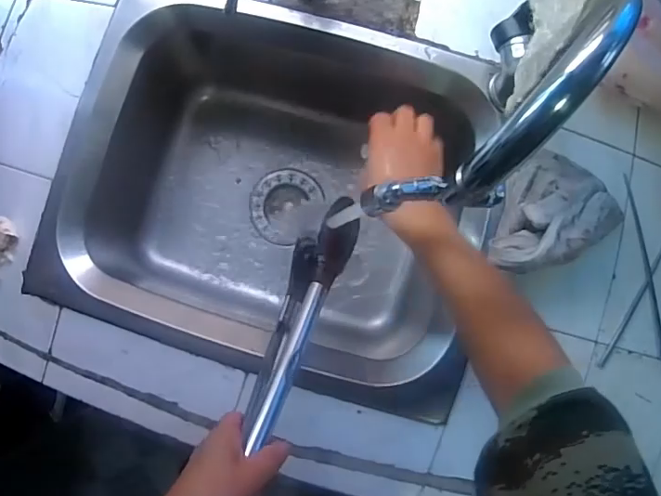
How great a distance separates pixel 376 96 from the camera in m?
0.79

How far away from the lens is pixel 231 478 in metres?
0.39

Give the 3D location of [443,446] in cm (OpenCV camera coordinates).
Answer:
(13.0, 22.2, 61.0)

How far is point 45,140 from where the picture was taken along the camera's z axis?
612 millimetres

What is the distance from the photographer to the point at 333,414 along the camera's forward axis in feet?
2.02

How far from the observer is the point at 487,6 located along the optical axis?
641 mm

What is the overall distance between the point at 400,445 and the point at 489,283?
0.26 metres

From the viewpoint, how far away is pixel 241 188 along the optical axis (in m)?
0.83

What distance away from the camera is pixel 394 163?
1.707 feet

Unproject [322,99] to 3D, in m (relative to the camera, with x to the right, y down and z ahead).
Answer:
(-0.010, -0.211, 0.799)

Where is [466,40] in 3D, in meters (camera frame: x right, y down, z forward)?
(0.164, -0.240, 0.630)

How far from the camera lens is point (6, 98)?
0.62 meters

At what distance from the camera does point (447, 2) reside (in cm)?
63.8

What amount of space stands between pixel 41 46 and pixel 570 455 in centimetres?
70.5
